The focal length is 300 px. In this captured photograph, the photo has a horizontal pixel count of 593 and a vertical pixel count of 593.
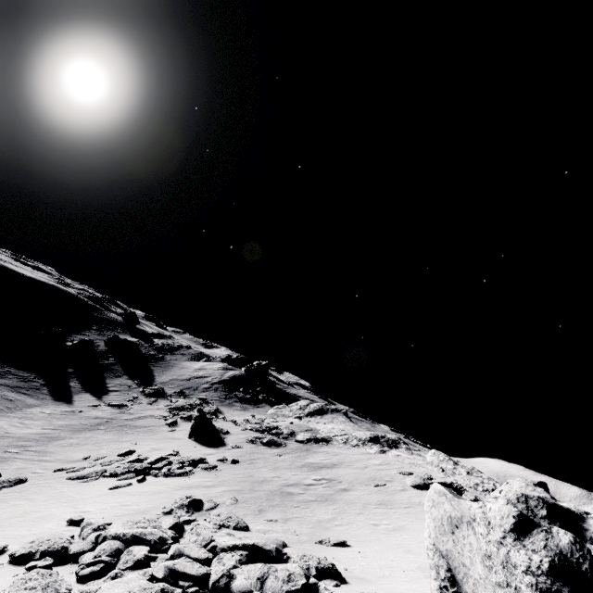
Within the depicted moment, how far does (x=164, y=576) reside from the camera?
5949mm

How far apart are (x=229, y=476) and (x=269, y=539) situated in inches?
326

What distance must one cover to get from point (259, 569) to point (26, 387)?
36.3 m

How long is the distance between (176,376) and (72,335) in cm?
2024

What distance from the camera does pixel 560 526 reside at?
6906 millimetres

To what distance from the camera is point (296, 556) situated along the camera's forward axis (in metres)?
7.68

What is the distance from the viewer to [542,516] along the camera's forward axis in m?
7.14

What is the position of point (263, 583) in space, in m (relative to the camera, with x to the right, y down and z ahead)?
(-0.63, 5.49, 5.68)

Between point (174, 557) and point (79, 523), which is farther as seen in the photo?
point (79, 523)

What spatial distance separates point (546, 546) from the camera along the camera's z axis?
400cm

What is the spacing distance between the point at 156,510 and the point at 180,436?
14404 millimetres

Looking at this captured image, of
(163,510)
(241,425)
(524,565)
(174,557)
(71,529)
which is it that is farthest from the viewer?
(241,425)

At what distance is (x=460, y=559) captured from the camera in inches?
192

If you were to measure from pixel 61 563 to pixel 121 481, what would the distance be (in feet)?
29.3

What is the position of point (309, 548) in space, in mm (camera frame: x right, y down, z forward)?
(382, 7676, 9047)

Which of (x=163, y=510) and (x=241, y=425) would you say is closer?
(x=163, y=510)

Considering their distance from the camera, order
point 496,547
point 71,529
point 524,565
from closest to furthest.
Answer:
1. point 524,565
2. point 496,547
3. point 71,529

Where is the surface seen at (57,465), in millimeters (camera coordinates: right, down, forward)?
(-14384, 10194, 17875)

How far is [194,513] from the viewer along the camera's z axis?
11.1 meters

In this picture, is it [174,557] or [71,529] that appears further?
[71,529]

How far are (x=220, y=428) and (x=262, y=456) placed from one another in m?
7.29

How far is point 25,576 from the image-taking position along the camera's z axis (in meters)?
5.93

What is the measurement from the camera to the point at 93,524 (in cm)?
909
